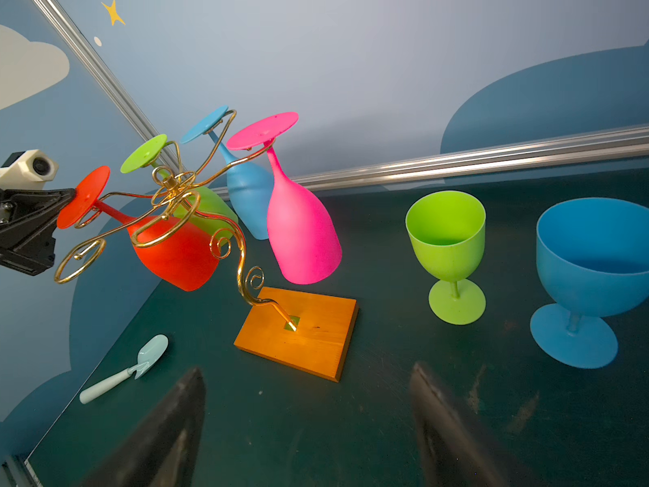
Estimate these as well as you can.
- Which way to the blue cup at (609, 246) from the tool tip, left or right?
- Right
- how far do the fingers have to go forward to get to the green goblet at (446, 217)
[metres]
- About 0.256 m
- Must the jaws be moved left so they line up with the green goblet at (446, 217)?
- No
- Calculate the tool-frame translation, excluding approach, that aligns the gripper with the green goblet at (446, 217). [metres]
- 0.191 m right / 0.064 m down
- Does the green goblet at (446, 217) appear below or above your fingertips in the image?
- Above
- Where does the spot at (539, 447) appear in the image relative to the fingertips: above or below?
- Below
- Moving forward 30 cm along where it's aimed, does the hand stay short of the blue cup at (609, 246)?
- No
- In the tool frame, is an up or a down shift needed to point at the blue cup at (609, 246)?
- Down
